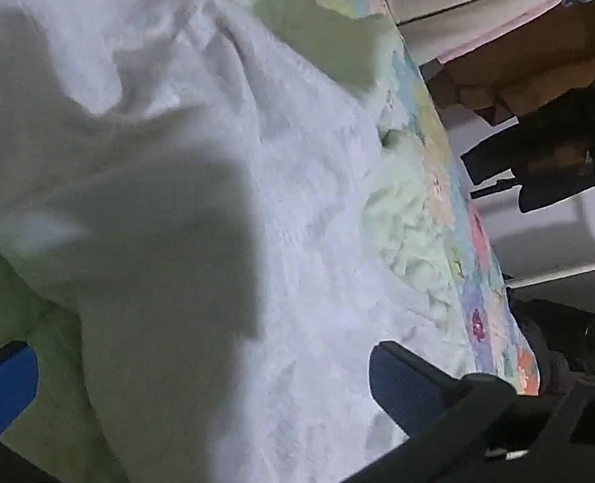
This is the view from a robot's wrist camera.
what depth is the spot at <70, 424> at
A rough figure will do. 7 in
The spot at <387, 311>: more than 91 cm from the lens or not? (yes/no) no
